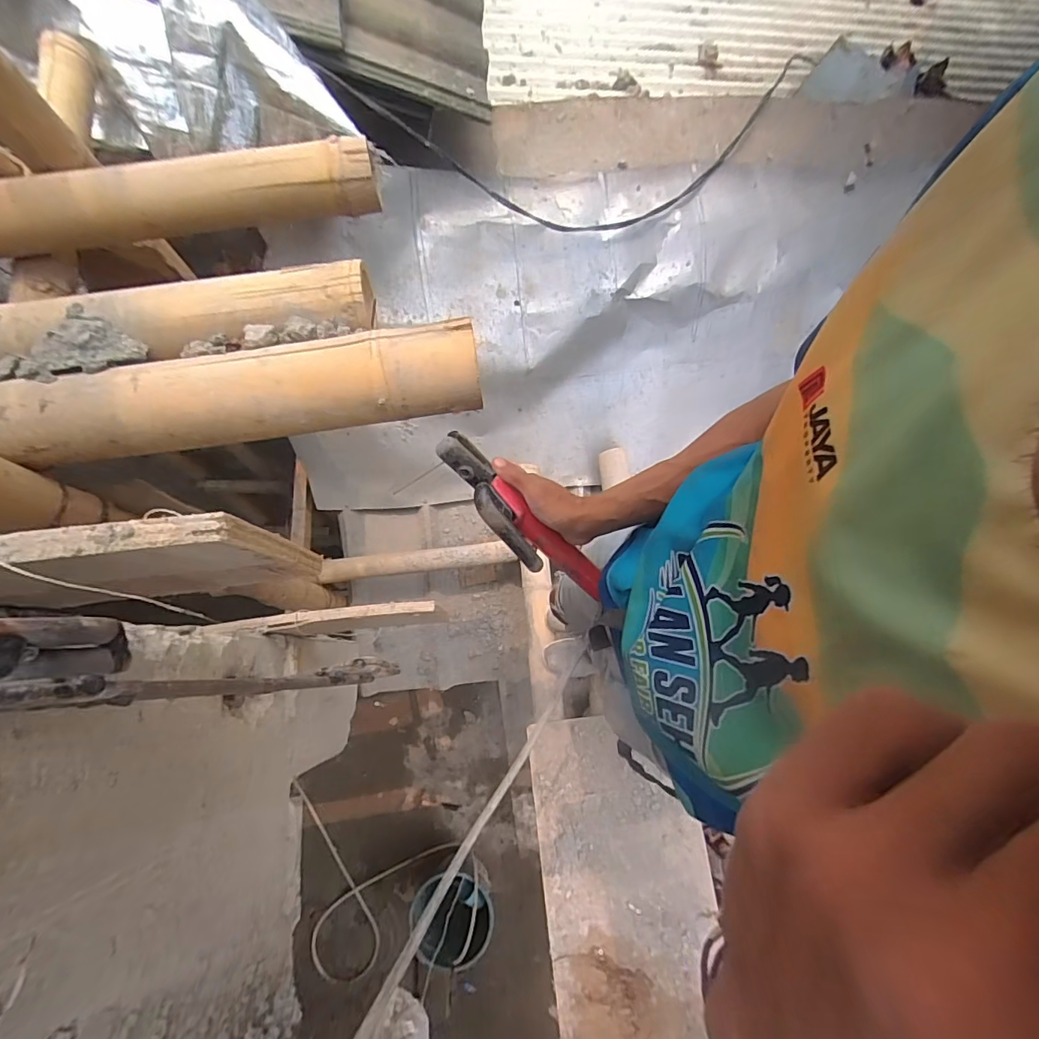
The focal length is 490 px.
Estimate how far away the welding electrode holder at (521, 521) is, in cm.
52.9
